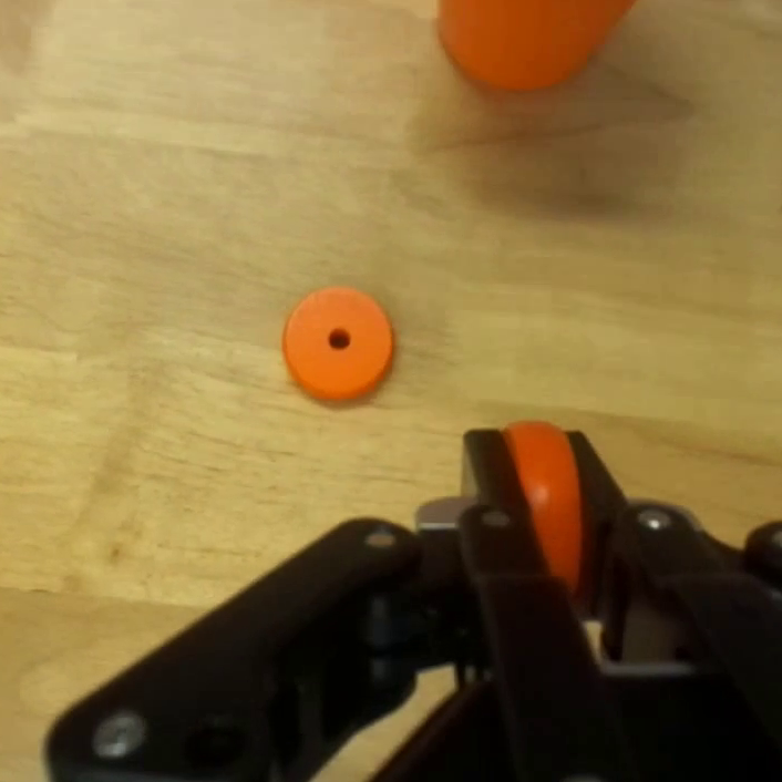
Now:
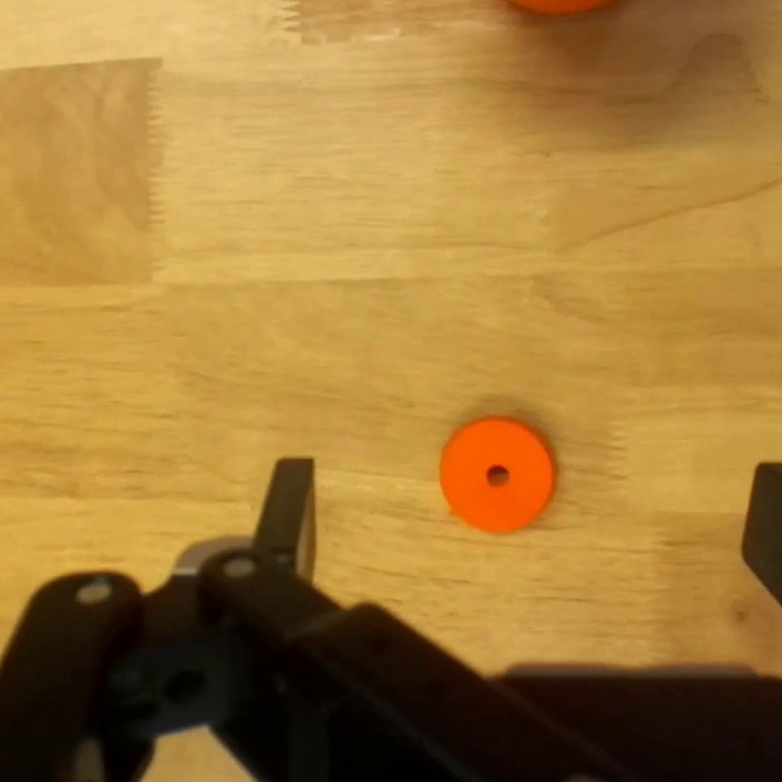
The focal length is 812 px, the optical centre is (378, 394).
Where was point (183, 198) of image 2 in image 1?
[63, 51]
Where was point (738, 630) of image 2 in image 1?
hidden
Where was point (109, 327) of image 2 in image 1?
out of view
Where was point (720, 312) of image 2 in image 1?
[550, 226]
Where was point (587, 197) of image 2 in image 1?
[446, 113]
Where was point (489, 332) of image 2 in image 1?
[345, 216]
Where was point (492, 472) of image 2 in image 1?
[334, 336]
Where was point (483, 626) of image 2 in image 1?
[304, 502]
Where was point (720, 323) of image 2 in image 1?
[550, 236]
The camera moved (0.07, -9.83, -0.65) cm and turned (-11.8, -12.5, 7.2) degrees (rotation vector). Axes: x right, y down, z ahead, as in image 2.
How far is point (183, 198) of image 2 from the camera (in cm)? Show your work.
Same point in image 1: (63, 51)
Lens distortion: small
Corrected for the turn = (63, 51) rotated by (11.8, 12.5, -7.2) degrees = (179, -100)
Disparity in y = -100 − 198 = -298 px
Pixels from centre = -100 − 394 = -494 px
Depth = (focal length × move down − pixels from centre × move ahead) / disparity = (812 × (-9.83) − (-494) × (-0.65)) / (-298) = (-7981.96 − 321.1) / (-298) = -8303.06 / (-298) = 27.9 cm
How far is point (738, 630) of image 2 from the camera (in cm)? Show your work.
Same point in image 1: hidden, so can't triangulate
Depth by eye ≈ 25.7 cm
